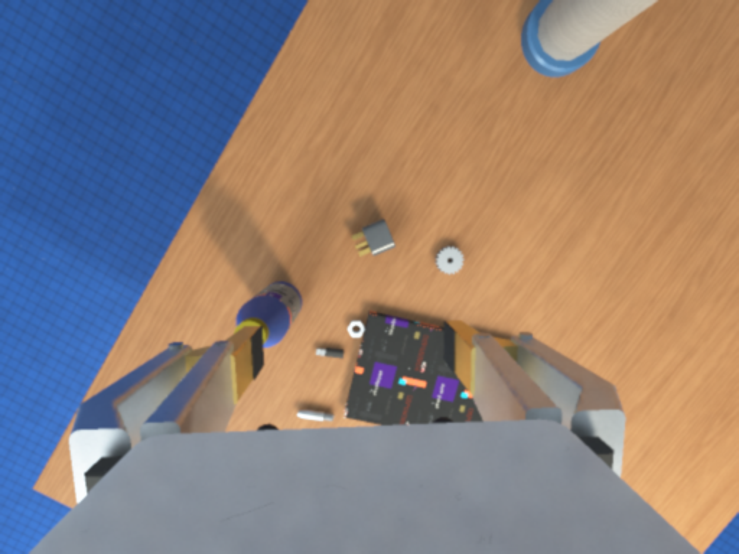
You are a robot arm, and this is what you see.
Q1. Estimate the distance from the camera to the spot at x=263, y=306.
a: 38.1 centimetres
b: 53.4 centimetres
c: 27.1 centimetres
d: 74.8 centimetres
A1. a

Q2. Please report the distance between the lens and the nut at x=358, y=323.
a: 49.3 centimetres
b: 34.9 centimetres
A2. a

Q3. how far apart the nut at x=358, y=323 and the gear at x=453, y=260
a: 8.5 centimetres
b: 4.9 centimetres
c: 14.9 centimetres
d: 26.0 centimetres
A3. c

